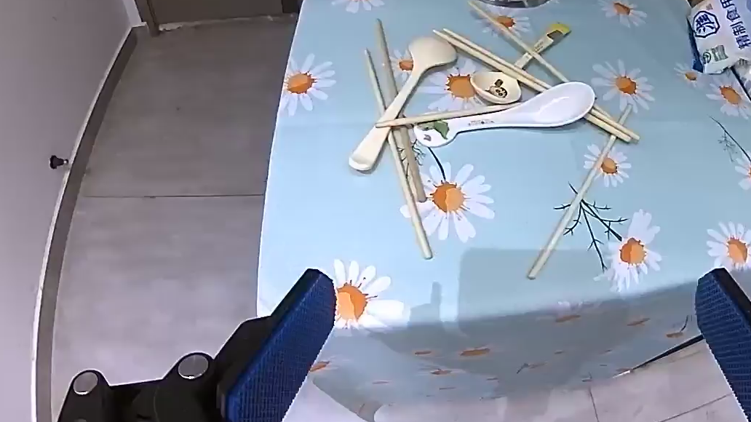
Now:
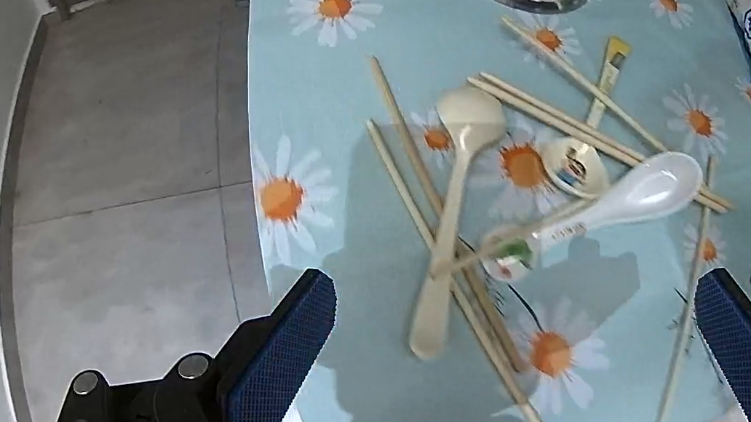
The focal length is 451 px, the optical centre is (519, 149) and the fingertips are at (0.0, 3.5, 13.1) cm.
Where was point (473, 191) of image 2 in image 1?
[420, 93]
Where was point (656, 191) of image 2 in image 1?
[554, 107]
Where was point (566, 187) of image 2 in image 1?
[489, 100]
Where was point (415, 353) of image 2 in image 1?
[352, 166]
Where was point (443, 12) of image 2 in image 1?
[433, 1]
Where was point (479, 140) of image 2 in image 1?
[430, 63]
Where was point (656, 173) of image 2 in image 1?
[557, 96]
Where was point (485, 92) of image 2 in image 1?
[444, 39]
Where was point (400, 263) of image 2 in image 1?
[363, 123]
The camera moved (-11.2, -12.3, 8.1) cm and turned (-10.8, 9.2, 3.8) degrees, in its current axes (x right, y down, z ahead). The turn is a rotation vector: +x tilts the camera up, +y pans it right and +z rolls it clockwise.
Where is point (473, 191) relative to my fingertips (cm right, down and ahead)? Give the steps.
Match in image 1: (420, 93)
Lens distortion: small
Without the rotation = (420, 93) rotated by (10.8, -9.2, -3.8) degrees = (327, 8)
Shift in y = 8 - 191 = -183 px
Pixels from centre = 8 - 149 = -141 px
Depth = (focal length * move down - pixels from centre * move ahead) / shift = (451 * (-12.3) - (-141) * 8.1) / (-183) = (-5547.3 - (-1142.1)) / (-183) = -4405.2 / (-183) = 24.1 cm
Right of the camera = (x - centre x) * depth / focal length = (473 - 519) * 24.1 / 451 = -2.5 cm
Down from the camera = (y - centre y) * depth / focal length = (191 - 149) * 24.1 / 451 = 2.2 cm
Offset = (right, down, depth) - fingertips = (-2.5, 2.2, 24.1) - (0.0, 3.5, 13.1) = (-2.5, -1.3, 11.0) cm
Between the fingers? no
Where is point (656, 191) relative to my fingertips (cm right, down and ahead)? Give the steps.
Match in image 1: (554, 107)
Lens distortion: small
Without the rotation = (554, 107) rotated by (10.8, -9.2, -3.8) degrees = (475, 19)
Shift in x = 475 - 656 = -181 px
Pixels from centre = 475 - 519 = -44 px
Depth = (focal length * move right - pixels from centre * move ahead) / shift = (451 * (-11.2) - (-44) * 8.1) / (-181) = (-5051.2 - (-356.4)) / (-181) = -4694.8 / (-181) = 25.9 cm
Right of the camera ≈ 8.2 cm
Down from the camera ≈ 2.5 cm
Offset = (right, down, depth) - fingertips = (8.2, 2.5, 25.9) - (0.0, 3.5, 13.1) = (8.2, -1.0, 12.8) cm
Between the fingers? no
